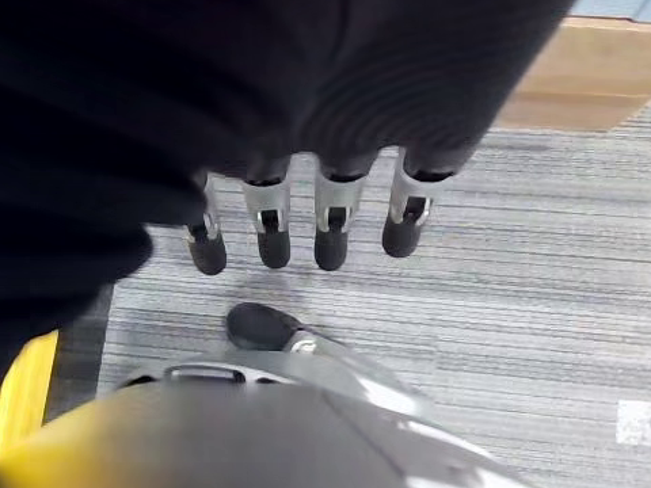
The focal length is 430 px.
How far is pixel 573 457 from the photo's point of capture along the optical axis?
560mm

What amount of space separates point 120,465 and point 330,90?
0.09 meters

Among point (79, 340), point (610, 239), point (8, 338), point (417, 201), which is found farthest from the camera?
point (610, 239)

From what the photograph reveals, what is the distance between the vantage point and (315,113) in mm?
84

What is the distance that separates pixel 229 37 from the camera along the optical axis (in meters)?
0.06

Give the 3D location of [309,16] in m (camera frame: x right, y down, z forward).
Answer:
(-0.002, -0.030, 0.061)

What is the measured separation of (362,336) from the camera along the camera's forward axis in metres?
0.58

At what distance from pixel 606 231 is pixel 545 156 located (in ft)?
0.41

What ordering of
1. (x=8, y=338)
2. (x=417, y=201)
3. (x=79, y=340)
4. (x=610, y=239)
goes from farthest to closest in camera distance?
(x=610, y=239) > (x=79, y=340) > (x=417, y=201) > (x=8, y=338)

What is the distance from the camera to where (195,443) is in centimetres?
11.1

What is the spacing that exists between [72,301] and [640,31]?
0.57 meters

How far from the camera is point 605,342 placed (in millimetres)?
594

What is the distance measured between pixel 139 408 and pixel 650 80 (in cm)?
63.3

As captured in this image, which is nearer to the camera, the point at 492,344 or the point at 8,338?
the point at 8,338

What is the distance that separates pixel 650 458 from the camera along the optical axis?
1.861ft

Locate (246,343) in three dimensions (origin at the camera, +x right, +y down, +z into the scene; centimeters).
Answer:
(-10.6, 13.3, 55.4)

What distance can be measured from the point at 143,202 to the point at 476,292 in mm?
580

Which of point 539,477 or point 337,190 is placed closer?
point 337,190

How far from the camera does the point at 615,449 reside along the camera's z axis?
1.859ft

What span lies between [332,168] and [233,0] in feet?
0.19

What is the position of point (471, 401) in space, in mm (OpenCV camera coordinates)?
(186, 205, 565)

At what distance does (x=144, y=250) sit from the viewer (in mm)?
79
